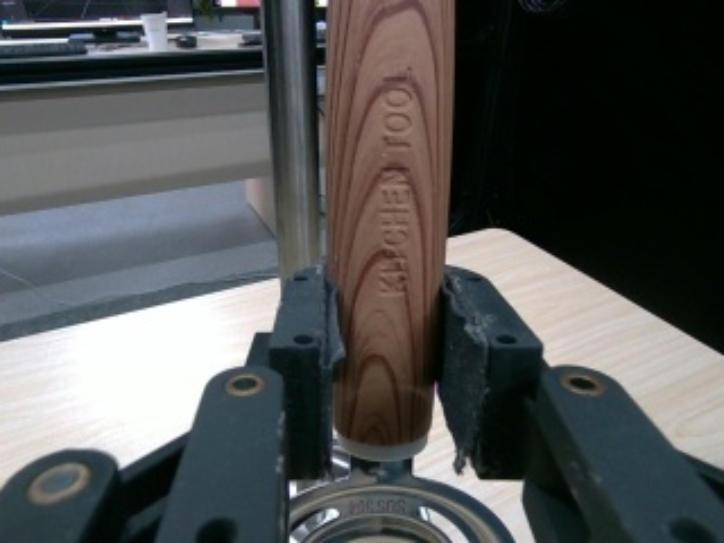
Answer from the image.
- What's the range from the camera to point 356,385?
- 9.8cm
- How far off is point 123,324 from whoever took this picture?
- 46.6cm
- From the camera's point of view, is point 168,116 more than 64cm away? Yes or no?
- yes
